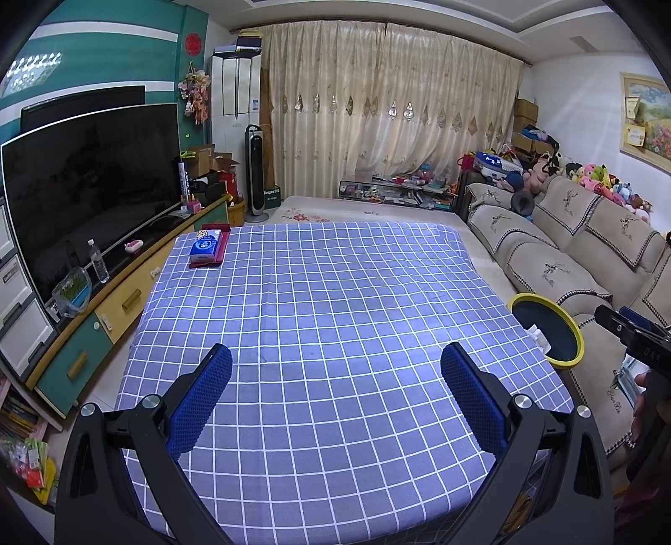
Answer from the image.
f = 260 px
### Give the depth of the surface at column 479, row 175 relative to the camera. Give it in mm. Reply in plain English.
The depth of the surface at column 479, row 175 is 2052 mm.

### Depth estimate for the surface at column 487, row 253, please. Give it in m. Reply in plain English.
In camera coordinates, the surface at column 487, row 253 has a depth of 1.691 m.

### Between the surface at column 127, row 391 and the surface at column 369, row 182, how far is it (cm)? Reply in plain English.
The distance of the surface at column 369, row 182 from the surface at column 127, row 391 is about 280.2 cm.

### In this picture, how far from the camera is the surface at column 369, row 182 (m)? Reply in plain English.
From the viewpoint of this photo, the surface at column 369, row 182 is 2.677 m away.

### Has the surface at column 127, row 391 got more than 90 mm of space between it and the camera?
yes

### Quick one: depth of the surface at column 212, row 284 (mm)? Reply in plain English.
The depth of the surface at column 212, row 284 is 399 mm.

